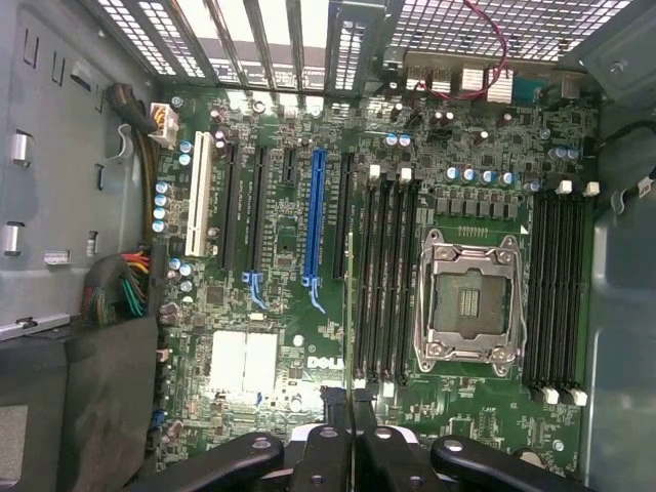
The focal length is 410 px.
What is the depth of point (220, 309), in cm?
28.9
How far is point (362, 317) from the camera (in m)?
0.289
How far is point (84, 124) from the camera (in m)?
0.211
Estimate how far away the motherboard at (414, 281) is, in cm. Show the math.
Physical size ≈ 30.3 cm
Edges: (167, 276), (586, 286)
Size in the image = √((586 − 167)² + (286 − 276)²) = 419 px
Depth = focal length × physical size ÷ size in the image = 410 × 30.3 ÷ 419 = 29.6 cm
